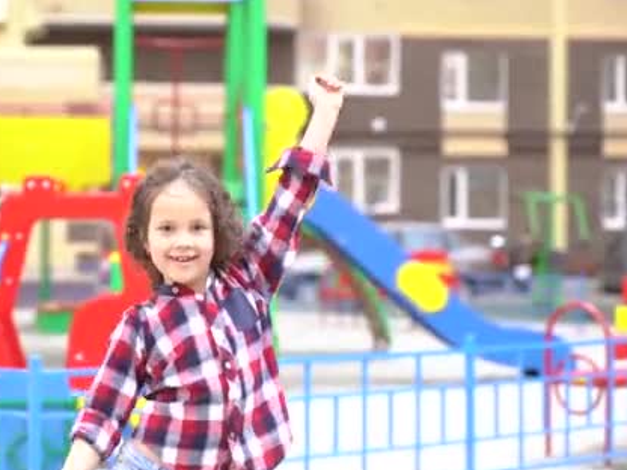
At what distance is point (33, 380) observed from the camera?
6.67 m

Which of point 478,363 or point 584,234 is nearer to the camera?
point 478,363

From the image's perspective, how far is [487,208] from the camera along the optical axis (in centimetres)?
3463

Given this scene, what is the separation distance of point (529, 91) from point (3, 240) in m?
22.9

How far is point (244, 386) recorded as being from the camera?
3863mm

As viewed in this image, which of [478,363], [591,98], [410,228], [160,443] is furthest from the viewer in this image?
[591,98]

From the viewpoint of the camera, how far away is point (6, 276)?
11.9 meters

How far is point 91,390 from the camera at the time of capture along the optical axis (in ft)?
12.8

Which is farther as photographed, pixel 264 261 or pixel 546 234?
pixel 546 234

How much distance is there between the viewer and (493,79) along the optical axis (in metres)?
34.8

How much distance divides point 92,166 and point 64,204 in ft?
17.4

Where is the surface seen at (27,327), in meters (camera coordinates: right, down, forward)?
(-2.80, 0.91, 24.16)

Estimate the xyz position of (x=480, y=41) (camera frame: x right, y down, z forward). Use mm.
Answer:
(2328, -2707, 34512)

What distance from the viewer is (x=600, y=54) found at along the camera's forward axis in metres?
35.1

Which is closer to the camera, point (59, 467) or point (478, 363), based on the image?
point (59, 467)

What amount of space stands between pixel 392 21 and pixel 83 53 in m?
4.66

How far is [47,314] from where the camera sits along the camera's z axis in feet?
74.4

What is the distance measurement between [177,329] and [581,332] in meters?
18.9

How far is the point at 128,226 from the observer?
389 cm

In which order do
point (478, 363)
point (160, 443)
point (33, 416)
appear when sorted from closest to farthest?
point (160, 443) → point (33, 416) → point (478, 363)

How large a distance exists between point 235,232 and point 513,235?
30527mm

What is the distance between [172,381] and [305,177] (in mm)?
457

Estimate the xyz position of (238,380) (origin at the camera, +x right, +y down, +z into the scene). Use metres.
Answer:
(-0.12, 0.23, 3.86)
